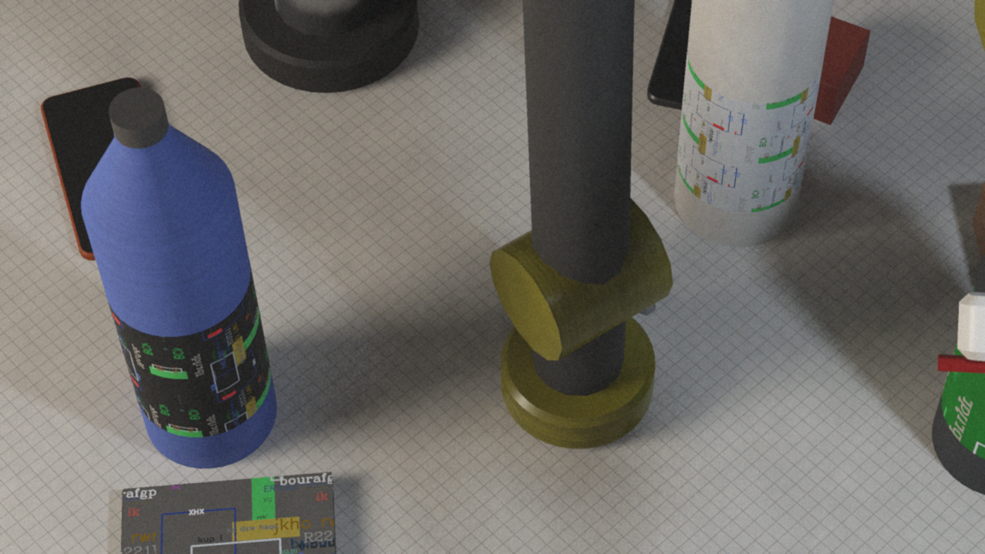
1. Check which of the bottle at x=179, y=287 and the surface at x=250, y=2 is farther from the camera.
surface at x=250, y=2
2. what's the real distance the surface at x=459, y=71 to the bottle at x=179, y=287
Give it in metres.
0.42
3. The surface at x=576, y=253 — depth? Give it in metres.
1.19
